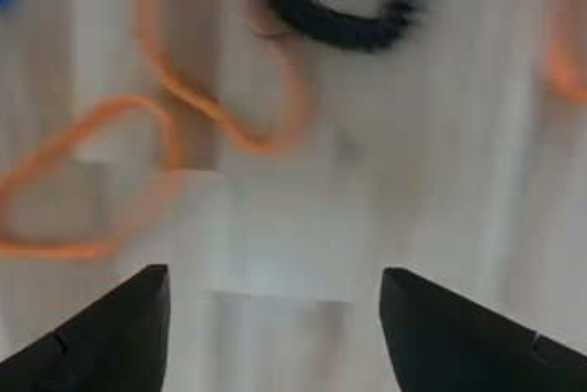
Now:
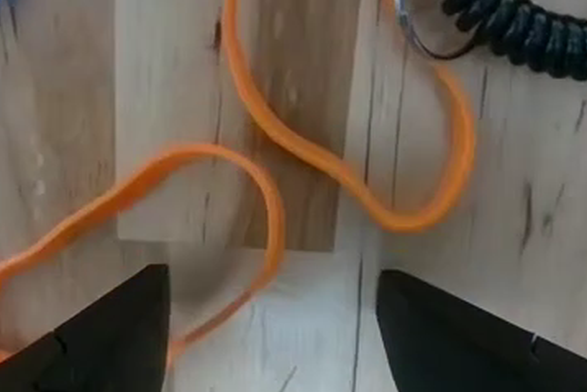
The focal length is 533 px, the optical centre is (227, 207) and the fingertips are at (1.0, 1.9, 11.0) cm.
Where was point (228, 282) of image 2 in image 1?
[147, 191]
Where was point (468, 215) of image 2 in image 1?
[302, 145]
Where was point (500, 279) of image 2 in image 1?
[327, 190]
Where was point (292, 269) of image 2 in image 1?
[189, 183]
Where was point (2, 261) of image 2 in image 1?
[1, 174]
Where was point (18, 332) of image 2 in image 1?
[14, 229]
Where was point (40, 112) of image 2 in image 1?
[27, 74]
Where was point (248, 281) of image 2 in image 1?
[161, 190]
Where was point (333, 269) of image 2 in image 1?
[217, 182]
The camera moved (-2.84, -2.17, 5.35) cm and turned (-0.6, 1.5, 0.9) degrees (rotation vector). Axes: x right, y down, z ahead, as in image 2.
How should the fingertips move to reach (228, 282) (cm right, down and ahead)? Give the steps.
Match in image 1: (147, 191)
Lens distortion: small
With the camera's turn undone = (147, 191) rotated by (0.6, -1.5, -0.9) degrees = (132, 187)
Shift in x = 132 - 228 = -96 px
Pixels from centre = 132 - 227 = -95 px
Depth = (focal length * move right - pixels from centre * move ahead) / shift = (533 * (-2.84) - (-95) * 5.35) / (-96) = (-1513.72 - (-508.25)) / (-96) = -1005.47 / (-96) = 10.5 cm
Right of the camera = (x - centre x) * depth / focal length = (228 - 227) * 10.5 / 533 = 0.0 cm
Down from the camera = (y - centre y) * depth / focal length = (282 - 207) * 10.5 / 533 = 1.5 cm
From the fingertips = (right, down, depth) - fingertips = (0.0, 1.5, 10.5) - (1.0, 1.9, 11.0) = (-1.0, -0.4, -0.5) cm
Between the fingers? yes
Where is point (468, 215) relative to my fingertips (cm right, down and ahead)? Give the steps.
Match in image 1: (302, 145)
Lens distortion: small
With the camera's turn undone = (302, 145) rotated by (0.6, -1.5, -0.9) degrees = (287, 138)
Shift in x = 287 - 468 = -181 px
Pixels from centre = 287 - 227 = 60 px
Depth = (focal length * move right - pixels from centre * move ahead) / shift = (533 * (-2.84) - 60 * 5.35) / (-181) = (-1513.72 - 321) / (-181) = -1834.72 / (-181) = 10.1 cm
Right of the camera = (x - centre x) * depth / focal length = (468 - 227) * 10.1 / 533 = 4.6 cm
Down from the camera = (y - centre y) * depth / focal length = (215 - 207) * 10.1 / 533 = 0.2 cm
From the fingertips = (right, down, depth) - fingertips = (4.6, 0.2, 10.1) - (1.0, 1.9, 11.0) = (3.6, -1.7, -0.9) cm
Between the fingers? no
